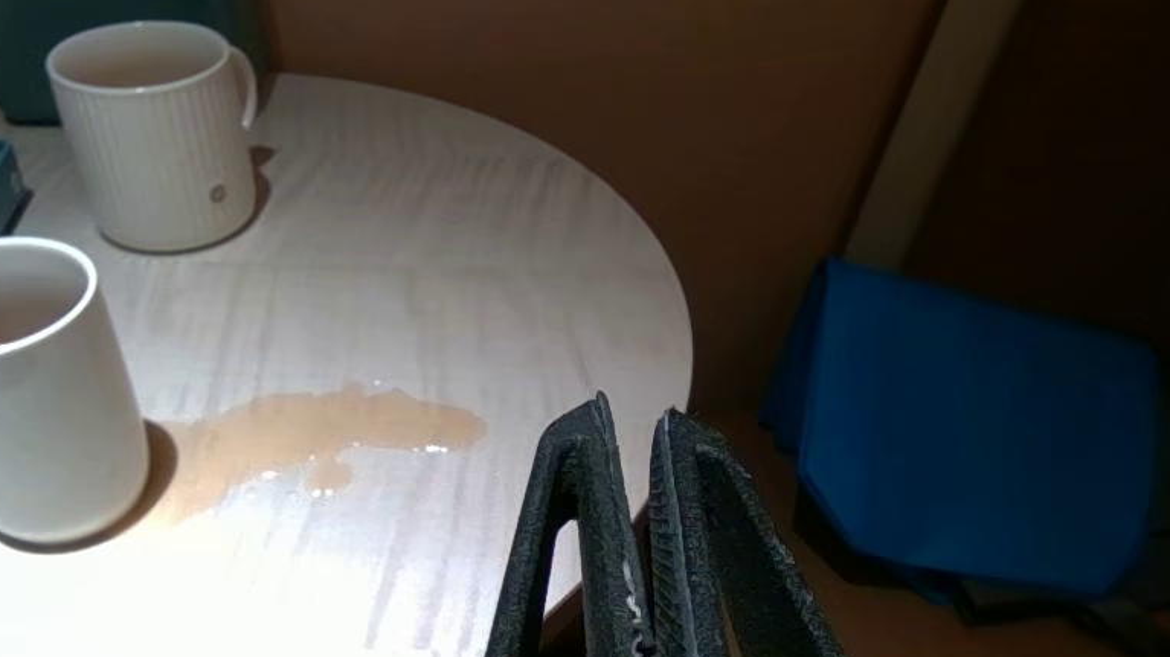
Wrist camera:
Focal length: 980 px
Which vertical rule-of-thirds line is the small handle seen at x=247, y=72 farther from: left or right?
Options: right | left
right
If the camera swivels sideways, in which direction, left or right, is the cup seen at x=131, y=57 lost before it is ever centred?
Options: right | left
right
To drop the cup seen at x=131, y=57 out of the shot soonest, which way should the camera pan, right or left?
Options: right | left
right
